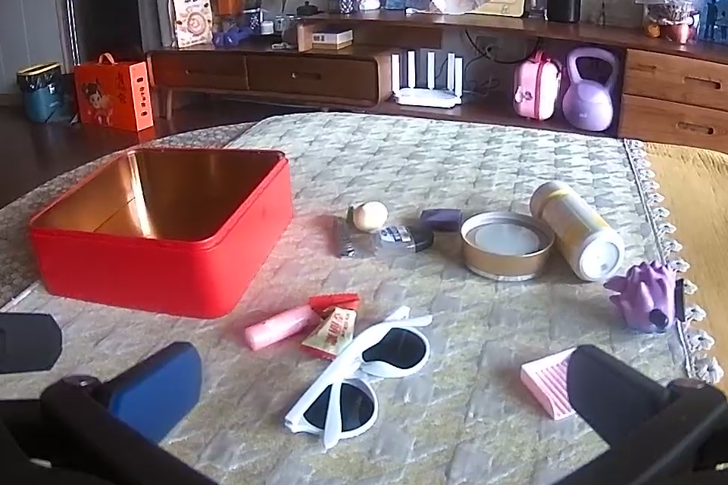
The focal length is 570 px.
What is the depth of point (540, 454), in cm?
28.0
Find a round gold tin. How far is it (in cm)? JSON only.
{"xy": [505, 245], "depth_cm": 44.7}
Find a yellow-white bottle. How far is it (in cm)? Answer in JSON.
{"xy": [577, 230], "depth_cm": 42.5}
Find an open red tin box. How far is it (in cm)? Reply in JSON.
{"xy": [157, 268], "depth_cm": 38.0}
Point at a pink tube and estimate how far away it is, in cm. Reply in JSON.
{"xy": [282, 328], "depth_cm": 36.8}
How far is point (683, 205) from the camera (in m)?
0.548
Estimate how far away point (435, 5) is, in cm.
197.5
